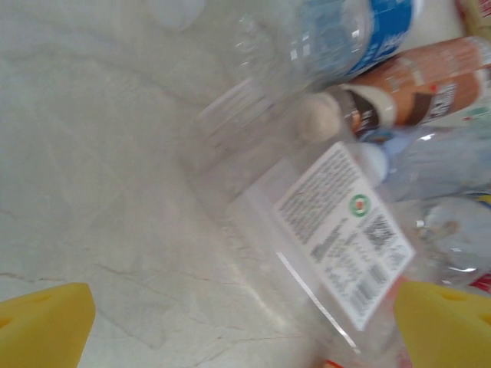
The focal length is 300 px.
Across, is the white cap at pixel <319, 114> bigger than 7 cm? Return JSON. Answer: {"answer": false}
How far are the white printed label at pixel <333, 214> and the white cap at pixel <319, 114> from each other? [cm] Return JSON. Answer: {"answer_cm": 6.8}
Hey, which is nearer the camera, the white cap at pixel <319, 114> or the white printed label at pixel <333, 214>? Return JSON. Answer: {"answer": "white printed label"}
